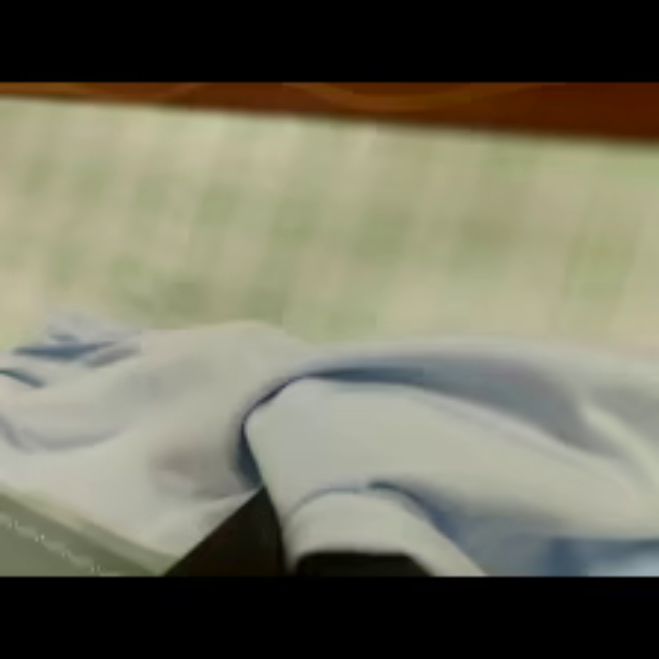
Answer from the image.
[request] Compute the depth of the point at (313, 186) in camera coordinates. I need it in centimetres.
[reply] About 51.4 cm.
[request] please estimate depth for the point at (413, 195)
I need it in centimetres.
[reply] About 47.4 cm.
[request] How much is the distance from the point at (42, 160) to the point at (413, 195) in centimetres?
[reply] About 38.0 cm.
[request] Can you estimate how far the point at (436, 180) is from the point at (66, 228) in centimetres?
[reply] About 34.6 cm.
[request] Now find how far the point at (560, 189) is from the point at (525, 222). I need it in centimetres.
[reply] About 2.8 cm.
